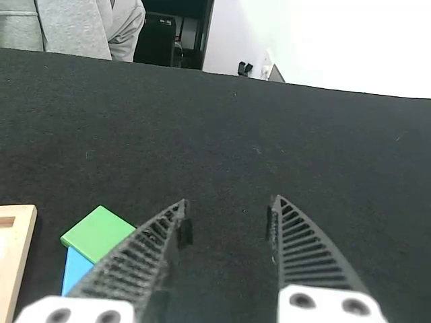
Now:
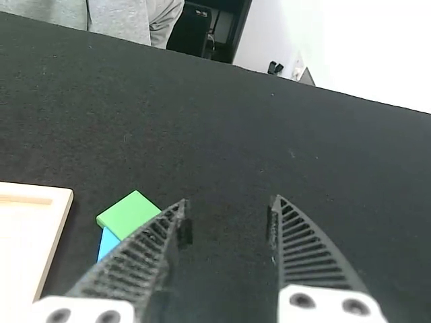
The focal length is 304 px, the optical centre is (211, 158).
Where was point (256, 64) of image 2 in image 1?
[226, 66]
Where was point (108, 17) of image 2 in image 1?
[62, 34]
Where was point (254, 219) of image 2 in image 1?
[223, 219]
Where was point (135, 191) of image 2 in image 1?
[100, 206]
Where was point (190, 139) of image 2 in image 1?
[154, 148]
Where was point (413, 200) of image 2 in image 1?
[379, 181]
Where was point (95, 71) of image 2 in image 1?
[52, 91]
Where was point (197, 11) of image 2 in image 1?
[161, 20]
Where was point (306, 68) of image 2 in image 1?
[274, 65]
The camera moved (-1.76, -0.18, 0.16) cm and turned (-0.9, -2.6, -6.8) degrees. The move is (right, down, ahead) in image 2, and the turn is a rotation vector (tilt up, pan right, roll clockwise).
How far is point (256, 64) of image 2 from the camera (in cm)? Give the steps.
Match in image 1: (226, 66)
Lens distortion: small
With the camera's turn undone = (226, 66) rotated by (0.9, 2.6, 6.8) degrees = (251, 64)
Parallax in x = 251 − 256 = -5 px, too small to triangulate
Depth ≈ 105.2 cm
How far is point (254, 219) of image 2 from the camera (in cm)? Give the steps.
Match in image 1: (223, 219)
Lens distortion: small
With the camera's turn undone = (223, 219) rotated by (0.9, 2.6, 6.8) degrees = (230, 216)
Parallax in x = 230 − 254 = -24 px
Pixels from centre = 230 − 211 = 19 px
Depth = (focal length × move right − pixels from centre × move ahead) ÷ parallax = (304 × (-1.76) − 19 × 0.16) ÷ (-24) = (-535.04 − 3.04) ÷ (-24) = -538.08 ÷ (-24) = 22.4 cm
